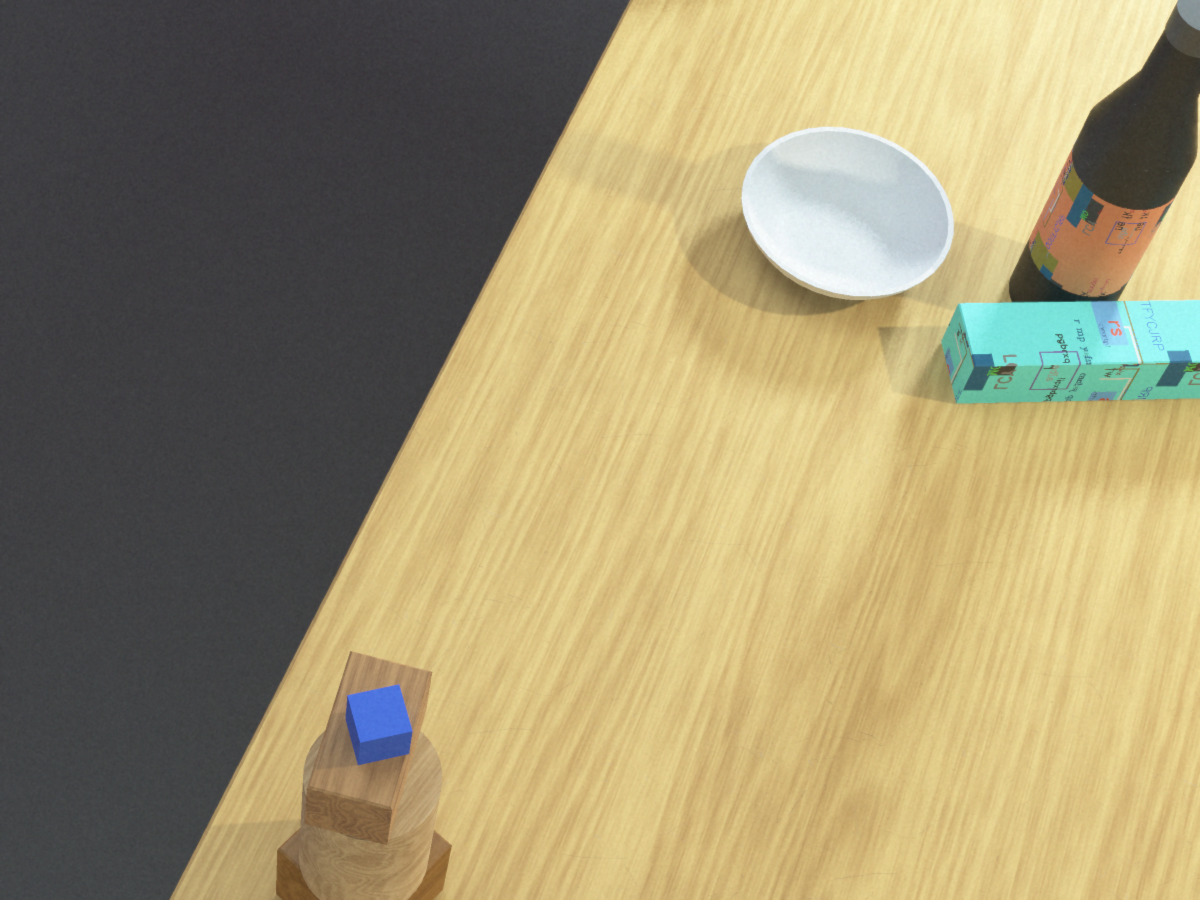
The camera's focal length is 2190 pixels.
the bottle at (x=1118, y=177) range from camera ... 112.7 centimetres
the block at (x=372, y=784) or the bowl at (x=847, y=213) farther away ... the bowl
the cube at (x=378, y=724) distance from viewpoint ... 83.9 centimetres
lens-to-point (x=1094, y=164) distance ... 113.3 centimetres
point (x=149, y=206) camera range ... 236.8 centimetres
